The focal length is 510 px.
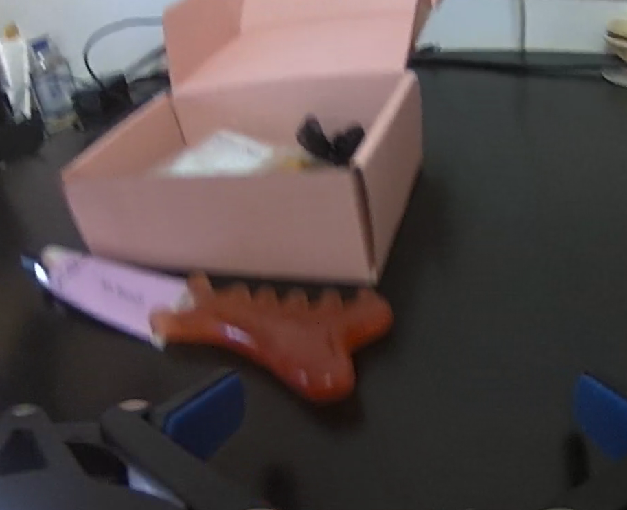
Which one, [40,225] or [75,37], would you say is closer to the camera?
[40,225]

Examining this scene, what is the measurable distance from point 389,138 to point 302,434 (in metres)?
0.128

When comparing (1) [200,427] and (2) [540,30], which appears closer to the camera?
(1) [200,427]

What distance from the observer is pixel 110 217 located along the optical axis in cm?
25.1

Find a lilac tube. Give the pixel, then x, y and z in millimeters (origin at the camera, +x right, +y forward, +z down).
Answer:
(116, 294), at (-98, 238, 19)

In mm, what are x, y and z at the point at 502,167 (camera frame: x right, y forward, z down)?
(109, 280, -52)

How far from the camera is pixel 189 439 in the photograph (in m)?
0.101

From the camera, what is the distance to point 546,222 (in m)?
0.229

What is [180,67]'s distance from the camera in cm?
33.3

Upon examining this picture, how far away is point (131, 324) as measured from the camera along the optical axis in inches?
8.80

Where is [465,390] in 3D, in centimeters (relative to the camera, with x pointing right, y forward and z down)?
(5.1, 16.4, 4.7)

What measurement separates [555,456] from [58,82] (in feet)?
2.675

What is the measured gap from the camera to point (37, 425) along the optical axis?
0.262 feet

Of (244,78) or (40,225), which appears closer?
(244,78)

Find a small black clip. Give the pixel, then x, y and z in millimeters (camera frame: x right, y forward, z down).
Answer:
(333, 146), at (10, 286, -62)

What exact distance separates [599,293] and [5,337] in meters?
0.303

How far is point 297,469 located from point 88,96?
0.569 meters

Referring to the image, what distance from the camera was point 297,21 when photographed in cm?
37.9

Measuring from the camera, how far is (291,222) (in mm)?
211
